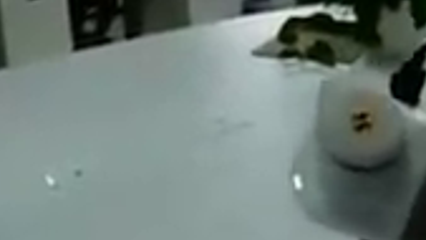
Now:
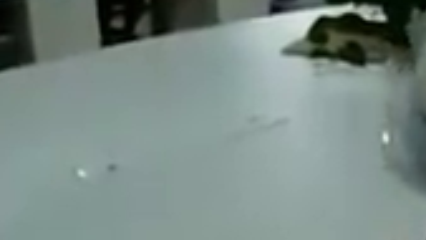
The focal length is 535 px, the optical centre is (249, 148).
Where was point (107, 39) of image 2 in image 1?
[78, 42]
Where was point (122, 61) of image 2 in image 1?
[93, 65]
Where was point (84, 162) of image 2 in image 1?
[52, 169]
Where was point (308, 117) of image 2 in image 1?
[277, 119]
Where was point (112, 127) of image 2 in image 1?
[81, 132]
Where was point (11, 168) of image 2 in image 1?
out of view
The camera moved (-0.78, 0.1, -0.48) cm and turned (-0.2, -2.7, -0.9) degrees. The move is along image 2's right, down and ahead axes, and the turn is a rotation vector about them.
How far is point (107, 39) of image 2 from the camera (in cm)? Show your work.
Same point in image 1: (78, 42)
Lens distortion: too large to triangulate
Depth ≈ 399.5 cm
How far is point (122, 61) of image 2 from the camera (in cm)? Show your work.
Same point in image 1: (93, 65)
Lens distortion: too large to triangulate
Depth ≈ 108.9 cm
